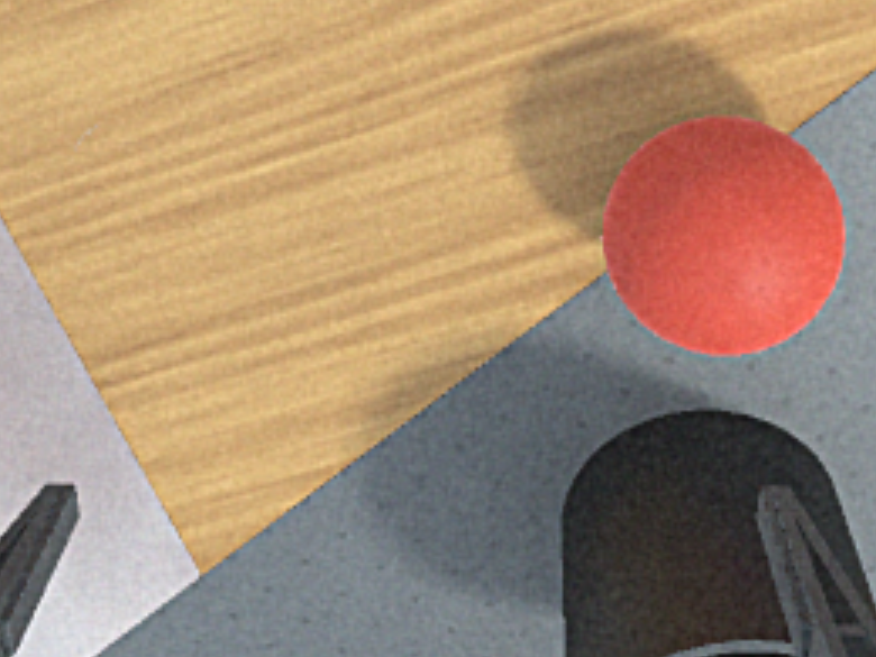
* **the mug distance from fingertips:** 14.0 cm
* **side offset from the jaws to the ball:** right: 5.9 cm
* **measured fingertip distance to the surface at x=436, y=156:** 16.2 cm
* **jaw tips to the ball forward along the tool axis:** 10.4 cm
